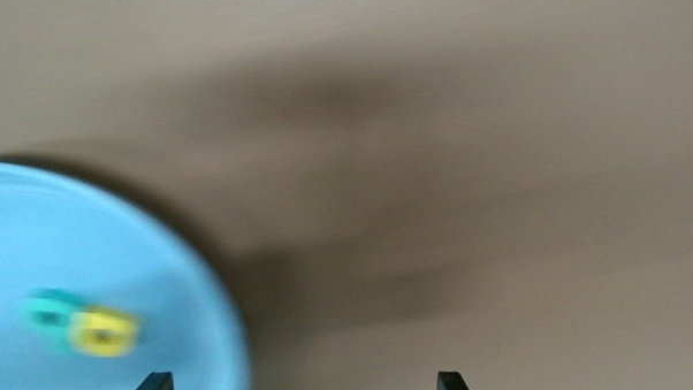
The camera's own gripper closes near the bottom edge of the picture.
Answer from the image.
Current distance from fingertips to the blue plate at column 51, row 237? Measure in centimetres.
It measures 13.5 cm.

